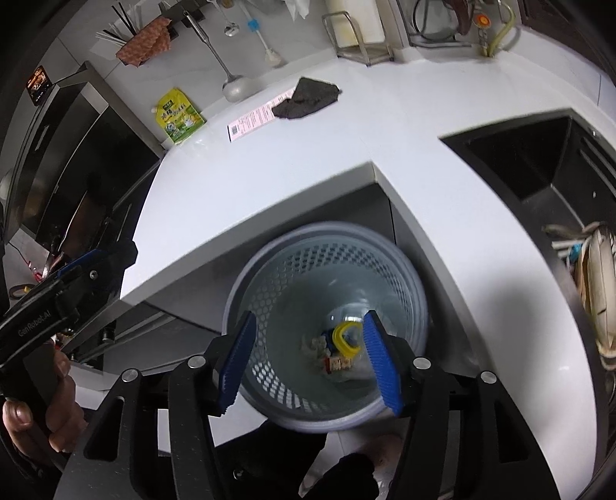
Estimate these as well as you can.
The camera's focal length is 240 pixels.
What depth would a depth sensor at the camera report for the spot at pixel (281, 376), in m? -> 0.348 m
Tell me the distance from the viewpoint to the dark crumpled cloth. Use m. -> 0.367 m
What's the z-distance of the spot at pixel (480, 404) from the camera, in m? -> 0.051 m
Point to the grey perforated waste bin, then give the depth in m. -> (389, 262), 0.281 m
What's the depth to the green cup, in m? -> The camera can't see the green cup from here.
